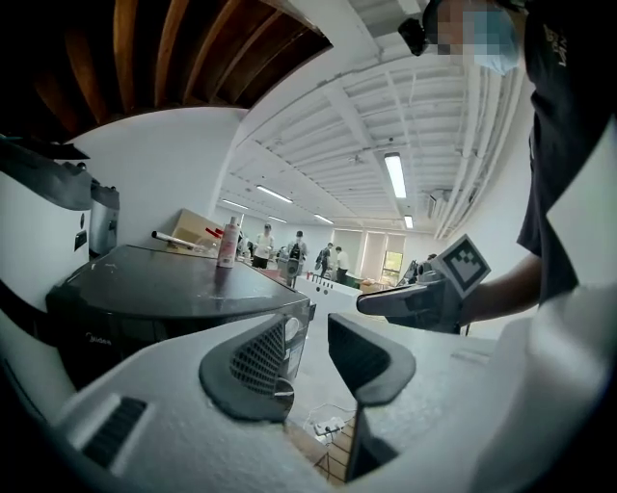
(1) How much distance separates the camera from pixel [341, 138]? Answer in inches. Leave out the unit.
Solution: 71.7
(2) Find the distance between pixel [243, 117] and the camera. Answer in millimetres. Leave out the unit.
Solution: 1381
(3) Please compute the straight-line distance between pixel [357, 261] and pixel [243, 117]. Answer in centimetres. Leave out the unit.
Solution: 427.4
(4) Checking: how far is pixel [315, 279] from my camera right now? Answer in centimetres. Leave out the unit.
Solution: 338.3
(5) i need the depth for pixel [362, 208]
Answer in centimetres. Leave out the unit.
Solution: 425.7
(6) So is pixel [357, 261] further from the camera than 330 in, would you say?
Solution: No.
